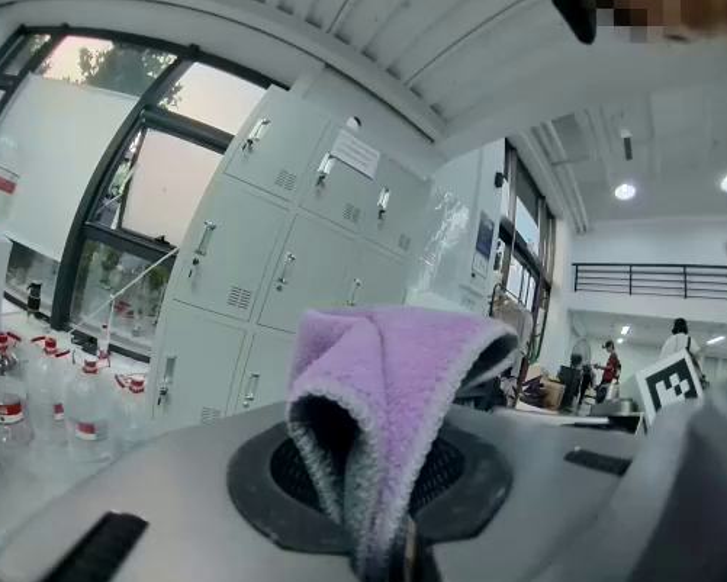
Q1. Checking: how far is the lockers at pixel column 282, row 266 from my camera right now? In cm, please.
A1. approximately 73.7 cm

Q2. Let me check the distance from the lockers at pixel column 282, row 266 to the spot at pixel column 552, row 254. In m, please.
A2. approximately 6.165 m

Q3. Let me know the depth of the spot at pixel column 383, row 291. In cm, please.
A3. approximately 96.4 cm

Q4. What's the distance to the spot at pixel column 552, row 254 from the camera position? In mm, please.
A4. approximately 4381 mm

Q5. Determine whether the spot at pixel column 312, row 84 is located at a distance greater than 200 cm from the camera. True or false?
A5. false

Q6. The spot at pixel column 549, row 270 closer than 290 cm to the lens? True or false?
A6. false

